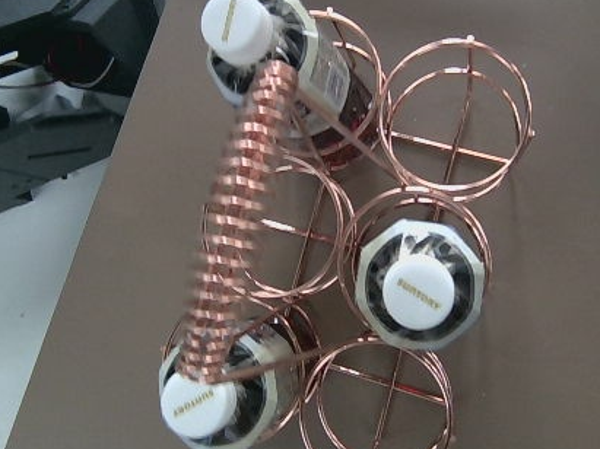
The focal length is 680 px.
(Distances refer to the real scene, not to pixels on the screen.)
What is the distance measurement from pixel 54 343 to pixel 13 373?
0.148 m

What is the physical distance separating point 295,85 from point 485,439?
0.348m

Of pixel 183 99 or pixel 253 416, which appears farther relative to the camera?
pixel 183 99

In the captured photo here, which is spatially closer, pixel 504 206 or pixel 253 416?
pixel 253 416

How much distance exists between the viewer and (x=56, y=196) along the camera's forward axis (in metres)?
0.667

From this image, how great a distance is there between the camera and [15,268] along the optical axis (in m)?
0.671

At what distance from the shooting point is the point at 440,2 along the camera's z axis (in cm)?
50.4

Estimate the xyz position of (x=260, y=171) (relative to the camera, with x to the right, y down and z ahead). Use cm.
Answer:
(-1.2, -1.7, 21.2)

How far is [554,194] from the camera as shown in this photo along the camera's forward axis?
1.561 feet

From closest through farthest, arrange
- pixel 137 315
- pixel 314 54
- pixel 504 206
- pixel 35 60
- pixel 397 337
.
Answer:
pixel 397 337 < pixel 314 54 < pixel 504 206 < pixel 137 315 < pixel 35 60

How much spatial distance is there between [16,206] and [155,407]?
0.898 feet

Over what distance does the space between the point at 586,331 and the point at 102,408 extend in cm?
36.3

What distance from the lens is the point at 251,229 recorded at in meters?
0.220

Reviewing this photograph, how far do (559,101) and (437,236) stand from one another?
0.232 metres

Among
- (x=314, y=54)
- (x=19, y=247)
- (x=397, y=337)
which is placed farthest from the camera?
(x=19, y=247)

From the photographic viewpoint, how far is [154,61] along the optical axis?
1.796 feet

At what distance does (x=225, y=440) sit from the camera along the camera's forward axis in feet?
1.048

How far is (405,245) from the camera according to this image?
30.0cm

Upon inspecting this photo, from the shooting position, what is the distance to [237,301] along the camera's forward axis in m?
0.236

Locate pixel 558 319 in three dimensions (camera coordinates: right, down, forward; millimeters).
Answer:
(180, 67, 469)

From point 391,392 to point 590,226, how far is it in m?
0.182

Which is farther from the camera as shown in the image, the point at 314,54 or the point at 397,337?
the point at 314,54

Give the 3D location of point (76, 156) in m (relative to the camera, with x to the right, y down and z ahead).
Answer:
(-0.196, -0.060, 0.602)
